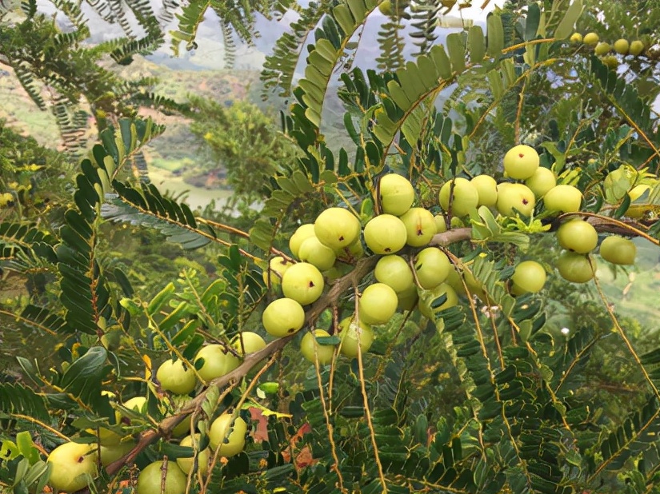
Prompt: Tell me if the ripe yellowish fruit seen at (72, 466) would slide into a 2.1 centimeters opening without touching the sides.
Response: No.

